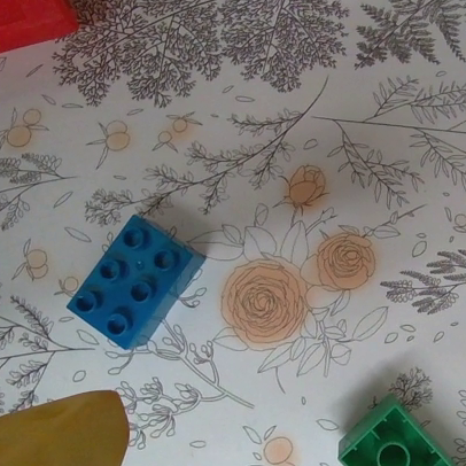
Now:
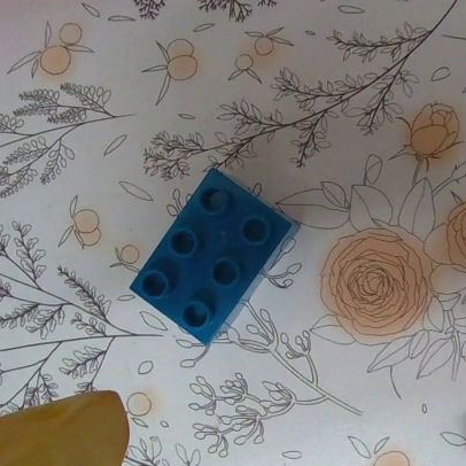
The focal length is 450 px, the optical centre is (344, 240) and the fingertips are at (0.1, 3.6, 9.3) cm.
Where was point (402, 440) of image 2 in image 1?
[286, 427]
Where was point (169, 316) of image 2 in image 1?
[100, 331]
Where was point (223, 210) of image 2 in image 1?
[140, 245]
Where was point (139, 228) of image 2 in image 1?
[79, 263]
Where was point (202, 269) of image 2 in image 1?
[122, 290]
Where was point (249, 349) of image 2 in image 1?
[164, 357]
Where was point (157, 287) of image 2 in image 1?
[88, 306]
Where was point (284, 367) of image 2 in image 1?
[192, 371]
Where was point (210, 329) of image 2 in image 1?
[128, 338]
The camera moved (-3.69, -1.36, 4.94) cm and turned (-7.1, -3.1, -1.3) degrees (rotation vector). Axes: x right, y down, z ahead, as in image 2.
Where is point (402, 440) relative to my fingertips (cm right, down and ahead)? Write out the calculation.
Match in image 1: (286, 427)
Lens distortion: small
Corrected for the turn = (286, 427) rotated by (7.1, 3.1, 1.3) degrees = (309, 363)
Shift in x = 309 − 402 = -93 px
Pixels from centre = 309 − 344 = -35 px
Depth = (focal length × move right − pixels from centre × move ahead) / shift = (450 × (-3.69) − (-35) × 4.94) / (-93) = (-1660.5 − (-172.9)) / (-93) = -1487.6 / (-93) = 16.0 cm
Right of the camera = (x − centre x) × depth / focal length = (402 − 344) × 16.0 / 450 = 2.1 cm
Down from the camera = (y − centre y) × depth / focal length = (440 − 240) × 16.0 / 450 = 7.1 cm
Offset = (right, down, depth) − fingertips = (2.1, 7.1, 16.0) − (0.1, 3.6, 9.3) = (2.0, 3.5, 6.7) cm
Would the fingertips close on that exact spot? no
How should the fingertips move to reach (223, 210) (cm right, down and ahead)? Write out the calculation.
Match in image 1: (140, 245)
Lens distortion: small
Corrected for the turn = (140, 245) rotated by (7.1, 3.1, 1.3) degrees = (168, 185)
Shift in x = 168 − 223 = -55 px
Pixels from centre = 168 − 344 = -176 px
Depth = (focal length × move right − pixels from centre × move ahead) / shift = (450 × (-3.69) − (-176) × 4.94) / (-55) = (-1660.5 − (-869.44)) / (-55) = -791.06 / (-55) = 14.4 cm
Right of the camera = (x − centre x) × depth / focal length = (223 − 344) × 14.4 / 450 = -3.9 cm
Down from the camera = (y − centre y) × depth / focal length = (210 − 240) × 14.4 / 450 = -1.0 cm
Offset = (right, down, depth) − fingertips = (-3.9, -1.0, 14.4) − (0.1, 3.6, 9.3) = (-4.0, -4.6, 5.1) cm
Would the fingertips close on that exact spot? no
